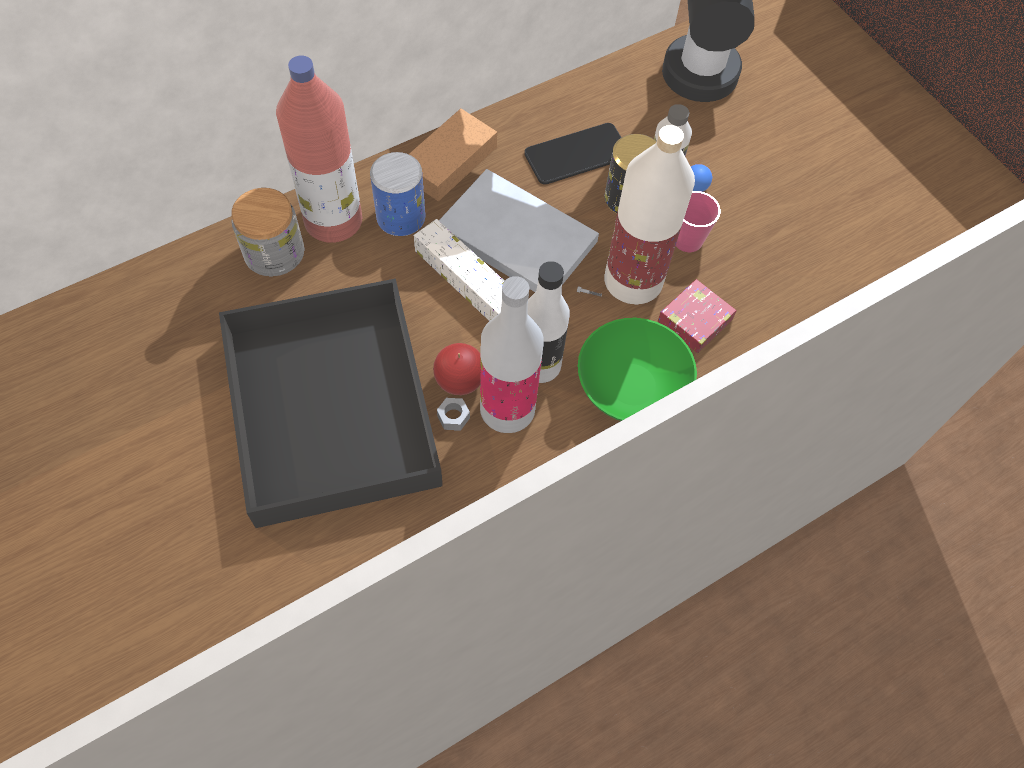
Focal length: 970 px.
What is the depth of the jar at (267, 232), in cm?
135.8
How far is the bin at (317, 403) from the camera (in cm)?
128.7
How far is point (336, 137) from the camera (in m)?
1.275
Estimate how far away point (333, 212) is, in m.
1.393
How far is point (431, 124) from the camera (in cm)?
204.1
